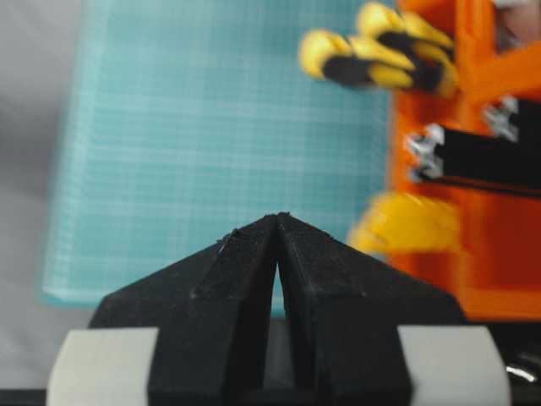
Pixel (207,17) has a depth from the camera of 51.0 cm.
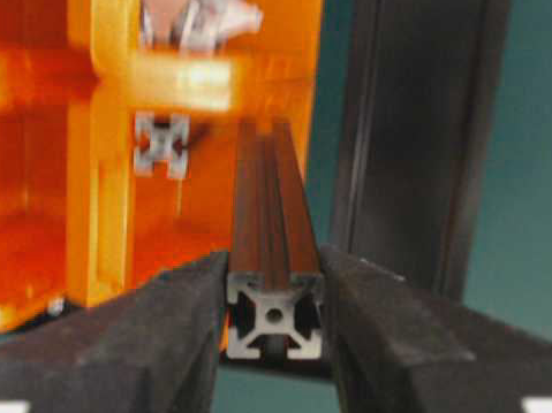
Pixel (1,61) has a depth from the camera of 30.2 cm.
